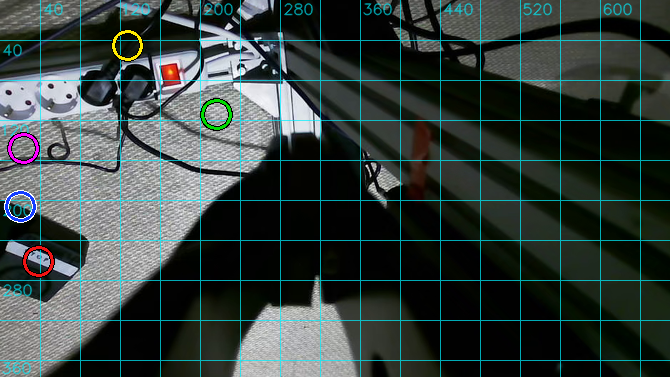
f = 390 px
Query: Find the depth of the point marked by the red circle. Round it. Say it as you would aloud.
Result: Fifty-six centimetres
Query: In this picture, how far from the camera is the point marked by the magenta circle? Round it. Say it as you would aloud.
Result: Fifty centimetres
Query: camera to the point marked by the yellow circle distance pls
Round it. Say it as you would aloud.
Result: Forty-three centimetres
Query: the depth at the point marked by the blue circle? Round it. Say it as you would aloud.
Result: Fifty-four centimetres
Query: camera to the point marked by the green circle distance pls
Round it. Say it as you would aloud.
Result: Fifty-seven centimetres
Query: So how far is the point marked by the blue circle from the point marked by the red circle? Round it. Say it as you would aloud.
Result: Nine centimetres
